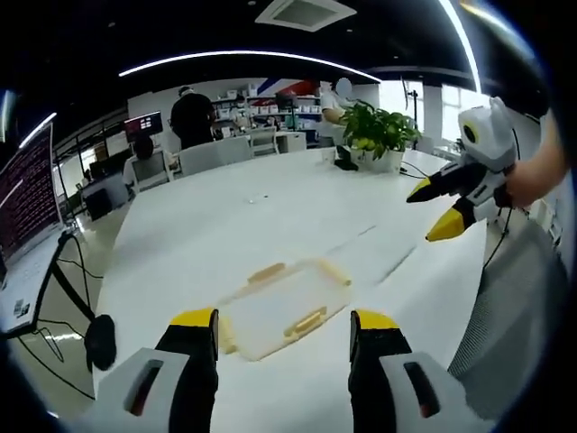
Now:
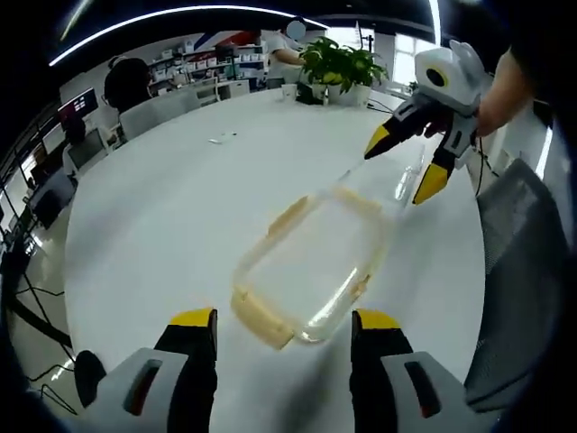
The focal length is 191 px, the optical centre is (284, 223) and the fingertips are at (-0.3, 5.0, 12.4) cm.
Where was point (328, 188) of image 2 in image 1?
[313, 257]
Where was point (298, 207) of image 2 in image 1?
[275, 270]
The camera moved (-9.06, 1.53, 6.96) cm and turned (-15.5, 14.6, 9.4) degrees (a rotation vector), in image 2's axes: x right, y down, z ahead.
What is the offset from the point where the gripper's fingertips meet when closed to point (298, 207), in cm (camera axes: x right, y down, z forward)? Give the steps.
Match in image 1: (275, 270)
Lens distortion: small
With the camera's turn undone = (275, 270) rotated by (15.5, -14.6, -9.4) degrees = (229, 223)
Parallax in x = 229 - 298 = -69 px
Pixels from centre = 229 - 284 = -55 px
Depth = (focal length × move right - pixels from centre × move ahead) / parallax = (191 × (-9.06) - (-55) × 6.96) / (-69) = (-1730.46 - (-382.8)) / (-69) = -1347.66 / (-69) = 19.5 cm
Right of the camera = (x - centre x) × depth / focal length = (298 - 284) × 19.5 / 191 = 1.4 cm
Down from the camera = (y - centre y) × depth / focal length = (207 - 223) × 19.5 / 191 = -1.6 cm
From the fingertips = (right, down, depth) - fingertips = (1.4, -1.6, 19.5) - (-0.3, 5.0, 12.4) = (1.7, -6.6, 7.1) cm
Would the fingertips close on that exact spot? no
